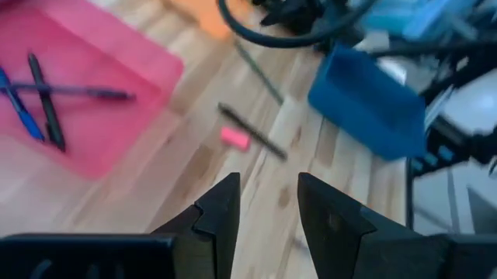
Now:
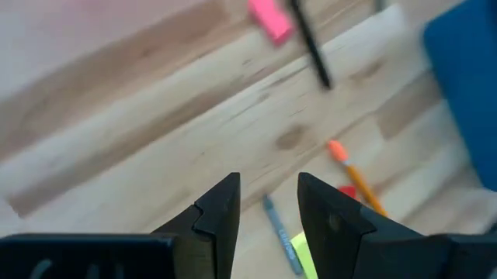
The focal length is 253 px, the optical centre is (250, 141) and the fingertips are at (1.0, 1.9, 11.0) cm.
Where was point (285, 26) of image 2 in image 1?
[245, 138]
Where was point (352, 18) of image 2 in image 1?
[273, 113]
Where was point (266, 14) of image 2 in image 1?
[232, 137]
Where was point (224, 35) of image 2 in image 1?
[218, 161]
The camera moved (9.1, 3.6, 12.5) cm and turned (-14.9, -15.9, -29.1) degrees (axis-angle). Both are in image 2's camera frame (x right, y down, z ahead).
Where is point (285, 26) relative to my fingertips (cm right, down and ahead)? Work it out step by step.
Match in image 1: (245, 138)
Lens distortion: small
With the camera's turn undone = (245, 138) rotated by (14.9, 15.9, 29.1) degrees = (335, 88)
Disparity in y = 88 - 26 = 62 px
Pixels from centre = 88 - 141 = -53 px
Depth = (focal length * move down - pixels from centre * move ahead) / disparity = (253 * 3.6 - (-53) * 12.5) / 62 = (910.8 - (-662.5)) / 62 = 1573.3 / 62 = 25.4 cm
Right of the camera: about 3.6 cm
Down from the camera: about -11.7 cm
From the fingertips = (right, down, depth) - fingertips = (3.6, -11.7, 25.4) - (1.0, 1.9, 11.0) = (2.6, -13.6, 14.4) cm
Would the fingertips close on that exact spot? no
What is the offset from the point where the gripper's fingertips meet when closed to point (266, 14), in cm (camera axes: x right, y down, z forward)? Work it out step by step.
Match in image 1: (232, 137)
Lens distortion: small
With the camera's turn undone = (232, 137) rotated by (14.9, 15.9, 29.1) degrees = (323, 81)
Disparity in y = 81 - 14 = 67 px
Pixels from centre = 81 - 141 = -60 px
Depth = (focal length * move down - pixels from centre * move ahead) / disparity = (253 * 3.6 - (-60) * 12.5) / 67 = (910.8 - (-750)) / 67 = 1660.8 / 67 = 24.8 cm
Right of the camera: about 1.6 cm
Down from the camera: about -12.7 cm
From the fingertips = (right, down, depth) - fingertips = (1.6, -12.7, 24.8) - (1.0, 1.9, 11.0) = (0.6, -14.6, 13.8) cm
Would the fingertips close on that exact spot? no
